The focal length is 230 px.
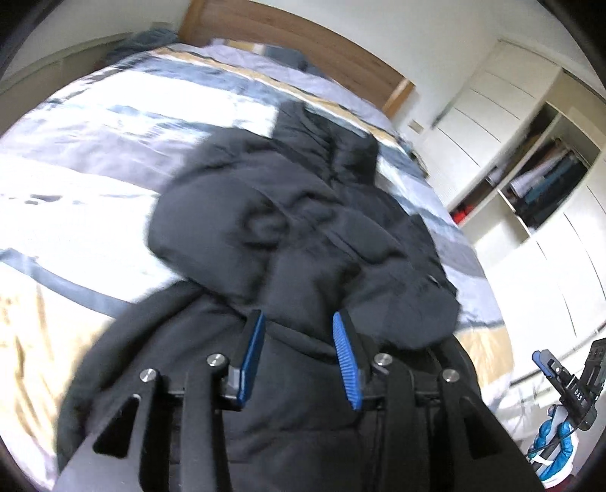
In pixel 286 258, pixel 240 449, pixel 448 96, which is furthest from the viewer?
pixel 448 96

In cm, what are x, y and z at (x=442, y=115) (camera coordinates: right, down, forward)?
(141.1, -139.1, 168.6)

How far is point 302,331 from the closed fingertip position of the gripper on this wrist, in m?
0.06

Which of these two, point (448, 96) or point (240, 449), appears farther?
point (448, 96)

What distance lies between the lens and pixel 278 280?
0.19 m

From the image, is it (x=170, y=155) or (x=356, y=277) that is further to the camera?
(x=170, y=155)

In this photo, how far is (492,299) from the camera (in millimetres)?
668

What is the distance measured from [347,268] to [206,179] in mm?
171

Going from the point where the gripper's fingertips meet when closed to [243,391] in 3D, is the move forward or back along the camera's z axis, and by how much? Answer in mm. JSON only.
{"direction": "back", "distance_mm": 66}

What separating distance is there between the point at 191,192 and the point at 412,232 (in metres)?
0.36

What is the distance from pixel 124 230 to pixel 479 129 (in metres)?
2.30

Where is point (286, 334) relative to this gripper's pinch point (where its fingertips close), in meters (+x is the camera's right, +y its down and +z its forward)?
(-0.011, 0.029, 0.049)

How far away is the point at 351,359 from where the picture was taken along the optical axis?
3.14 inches

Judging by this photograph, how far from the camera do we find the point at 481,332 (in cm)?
50.2

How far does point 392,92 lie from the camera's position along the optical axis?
1.49m

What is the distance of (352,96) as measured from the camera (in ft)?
4.22

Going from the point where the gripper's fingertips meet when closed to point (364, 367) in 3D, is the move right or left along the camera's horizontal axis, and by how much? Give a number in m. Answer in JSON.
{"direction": "right", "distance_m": 0.023}

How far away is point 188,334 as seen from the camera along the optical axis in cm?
15.9

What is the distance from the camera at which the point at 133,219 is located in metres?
0.24

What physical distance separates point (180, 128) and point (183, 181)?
281mm

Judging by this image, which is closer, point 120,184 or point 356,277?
point 356,277

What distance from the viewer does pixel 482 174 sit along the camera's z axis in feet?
4.40

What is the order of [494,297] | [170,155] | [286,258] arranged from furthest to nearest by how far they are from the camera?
[494,297] > [170,155] > [286,258]

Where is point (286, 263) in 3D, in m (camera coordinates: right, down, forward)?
(-0.011, 0.007, 0.195)

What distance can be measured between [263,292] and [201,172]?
157 millimetres

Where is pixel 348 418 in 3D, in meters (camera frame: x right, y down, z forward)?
(0.042, 0.143, 0.165)

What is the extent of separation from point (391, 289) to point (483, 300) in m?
0.71
